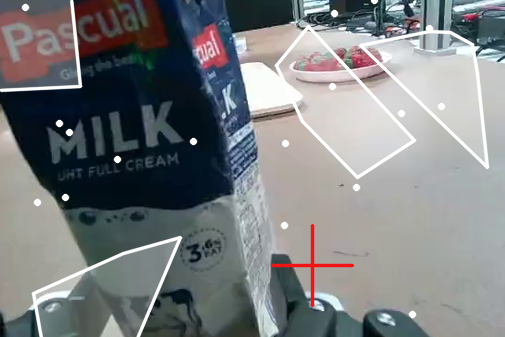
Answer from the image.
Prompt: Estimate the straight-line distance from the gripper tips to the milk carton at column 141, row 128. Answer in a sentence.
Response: Distance from the claw tips to the milk carton at column 141, row 128 is estimated at 9.4 cm.

